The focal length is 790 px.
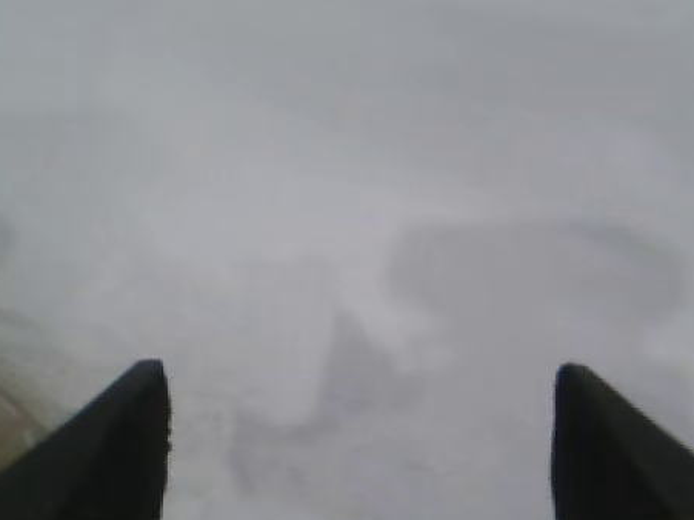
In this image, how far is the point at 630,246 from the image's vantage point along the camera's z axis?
233 mm

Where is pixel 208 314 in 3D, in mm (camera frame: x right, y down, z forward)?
(-45, 18, 260)

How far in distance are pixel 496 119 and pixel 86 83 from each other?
14.7 cm

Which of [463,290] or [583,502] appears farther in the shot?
[463,290]

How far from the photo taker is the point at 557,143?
0.792 ft

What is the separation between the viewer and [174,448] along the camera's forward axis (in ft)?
0.840

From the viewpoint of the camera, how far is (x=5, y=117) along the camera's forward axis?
0.290 metres

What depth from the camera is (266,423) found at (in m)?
0.250

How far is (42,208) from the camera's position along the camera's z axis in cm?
28.0

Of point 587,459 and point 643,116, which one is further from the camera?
point 643,116

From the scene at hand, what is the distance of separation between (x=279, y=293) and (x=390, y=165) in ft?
0.179

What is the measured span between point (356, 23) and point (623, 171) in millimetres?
100

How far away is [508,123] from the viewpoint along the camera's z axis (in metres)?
0.246

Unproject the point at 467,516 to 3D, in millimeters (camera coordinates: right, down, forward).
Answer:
(35, 74, 233)

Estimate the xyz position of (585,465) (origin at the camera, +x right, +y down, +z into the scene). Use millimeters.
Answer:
(32, 27, 107)

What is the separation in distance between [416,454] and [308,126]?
11.0 cm

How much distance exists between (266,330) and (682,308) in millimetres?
125

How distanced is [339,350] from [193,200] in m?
0.072

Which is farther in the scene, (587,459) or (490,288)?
(490,288)

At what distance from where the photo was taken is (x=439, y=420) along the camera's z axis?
9.36 inches

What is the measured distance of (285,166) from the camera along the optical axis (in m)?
0.261
